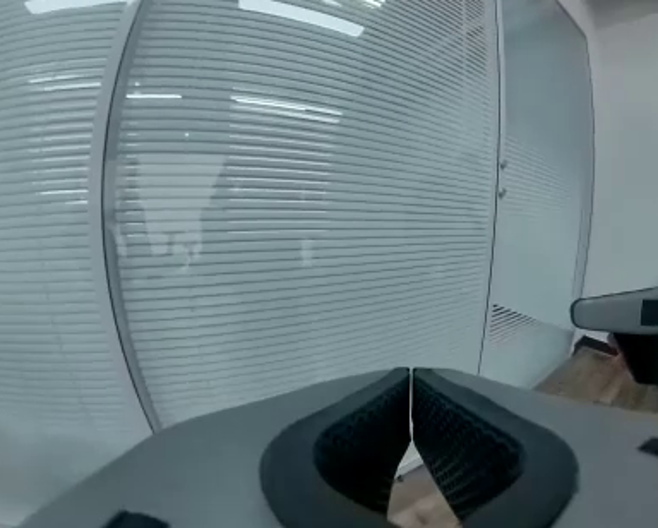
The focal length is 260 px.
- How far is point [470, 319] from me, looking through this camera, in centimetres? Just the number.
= 85.1
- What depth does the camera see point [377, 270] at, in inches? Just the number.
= 27.3
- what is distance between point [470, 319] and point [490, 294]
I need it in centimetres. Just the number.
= 13.3
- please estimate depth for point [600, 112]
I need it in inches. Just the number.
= 37.4
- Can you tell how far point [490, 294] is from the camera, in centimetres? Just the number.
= 85.1
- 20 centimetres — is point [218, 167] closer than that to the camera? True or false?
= false
